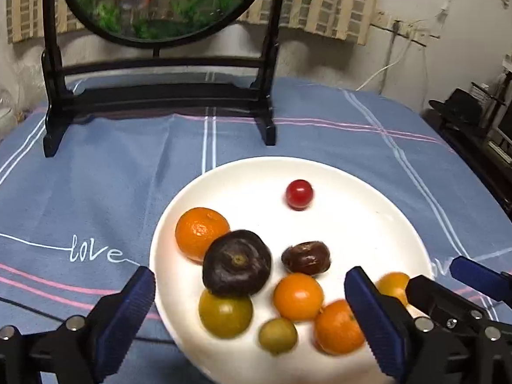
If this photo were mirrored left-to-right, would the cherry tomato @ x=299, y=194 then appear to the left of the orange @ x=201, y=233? yes
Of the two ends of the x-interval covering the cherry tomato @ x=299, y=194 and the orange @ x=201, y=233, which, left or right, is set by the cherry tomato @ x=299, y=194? right
